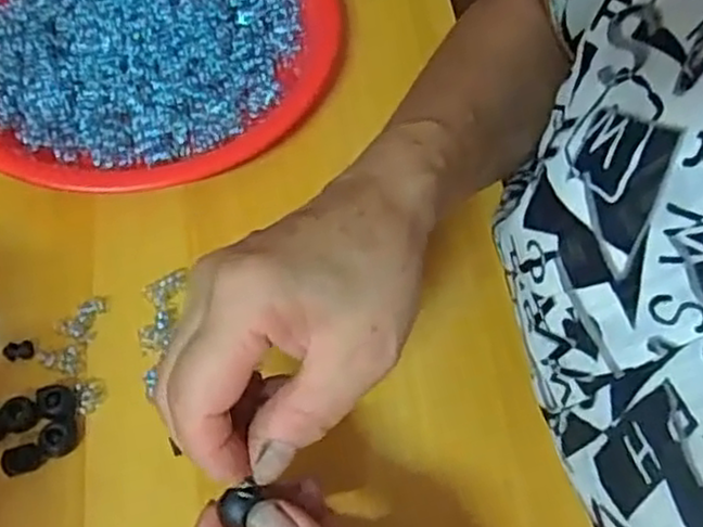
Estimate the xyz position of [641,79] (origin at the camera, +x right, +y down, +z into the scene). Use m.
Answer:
(0.095, -0.061, 0.253)

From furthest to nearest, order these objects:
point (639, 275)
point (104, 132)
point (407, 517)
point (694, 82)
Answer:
point (104, 132) → point (407, 517) → point (639, 275) → point (694, 82)

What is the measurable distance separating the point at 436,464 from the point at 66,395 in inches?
6.64

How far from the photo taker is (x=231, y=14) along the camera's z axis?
44.5cm

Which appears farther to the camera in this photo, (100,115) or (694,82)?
(100,115)

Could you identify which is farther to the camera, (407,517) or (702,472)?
(407,517)

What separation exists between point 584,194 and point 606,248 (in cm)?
2.0

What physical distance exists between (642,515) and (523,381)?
0.112 metres

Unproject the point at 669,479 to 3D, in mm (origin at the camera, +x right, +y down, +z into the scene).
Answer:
(102, 70, 253)

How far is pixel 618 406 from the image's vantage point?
10.70 inches

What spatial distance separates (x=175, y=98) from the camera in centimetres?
41.5

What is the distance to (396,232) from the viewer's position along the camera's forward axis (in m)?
0.260

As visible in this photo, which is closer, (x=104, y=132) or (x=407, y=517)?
(x=407, y=517)

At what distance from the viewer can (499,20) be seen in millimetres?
380

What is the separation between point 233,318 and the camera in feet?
0.763

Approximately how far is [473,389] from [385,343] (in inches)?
5.24

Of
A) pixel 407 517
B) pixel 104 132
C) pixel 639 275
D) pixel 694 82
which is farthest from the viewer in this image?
pixel 104 132

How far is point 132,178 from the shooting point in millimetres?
383

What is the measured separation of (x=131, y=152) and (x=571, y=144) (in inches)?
9.18

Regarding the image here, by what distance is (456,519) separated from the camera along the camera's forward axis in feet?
1.118

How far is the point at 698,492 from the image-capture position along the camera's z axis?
0.243 meters

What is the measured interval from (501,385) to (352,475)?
0.280 feet

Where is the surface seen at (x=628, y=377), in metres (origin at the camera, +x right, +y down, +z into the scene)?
(0.094, 0.039, 0.265)
